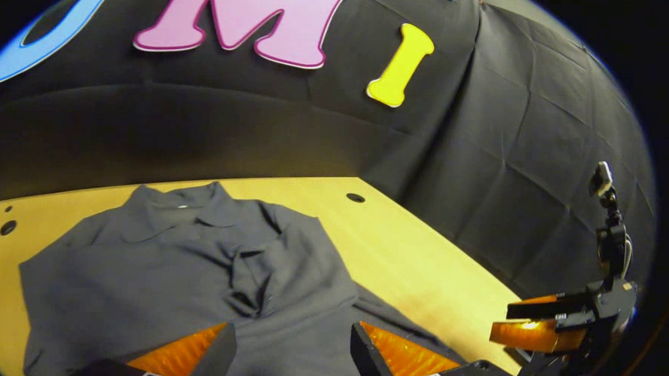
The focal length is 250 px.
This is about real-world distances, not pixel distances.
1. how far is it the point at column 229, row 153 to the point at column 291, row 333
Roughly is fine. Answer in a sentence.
The distance of the point at column 229, row 153 from the point at column 291, row 333 is about 0.43 m.
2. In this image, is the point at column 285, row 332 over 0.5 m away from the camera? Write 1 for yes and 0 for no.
0
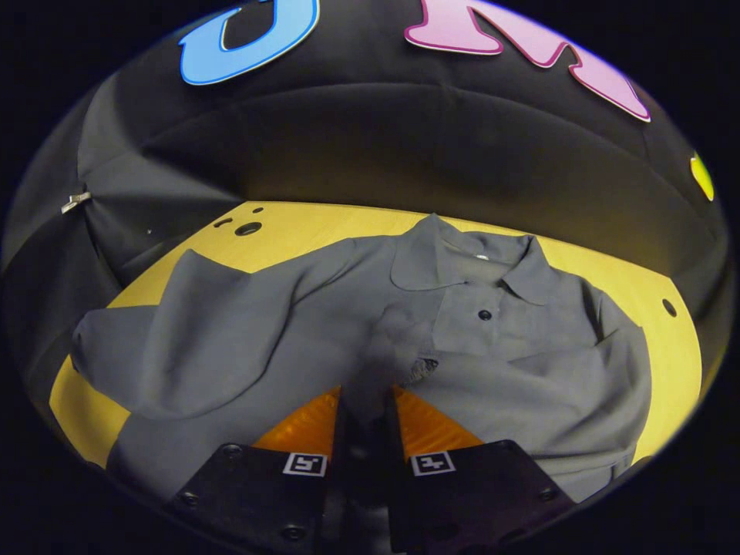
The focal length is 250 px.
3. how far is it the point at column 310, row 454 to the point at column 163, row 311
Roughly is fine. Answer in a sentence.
The distance of the point at column 310, row 454 from the point at column 163, row 311 is about 0.21 m.
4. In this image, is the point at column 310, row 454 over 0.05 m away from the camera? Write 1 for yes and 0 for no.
1
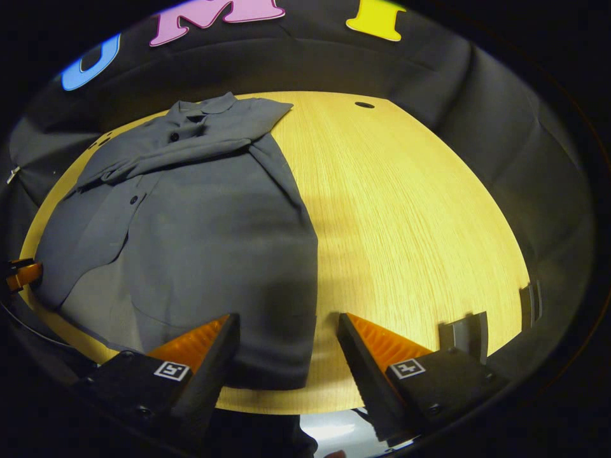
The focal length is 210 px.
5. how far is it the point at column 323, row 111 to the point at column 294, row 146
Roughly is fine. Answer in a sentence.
The distance of the point at column 323, row 111 from the point at column 294, row 146 is about 0.20 m.
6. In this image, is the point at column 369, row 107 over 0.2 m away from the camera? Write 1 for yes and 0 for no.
1
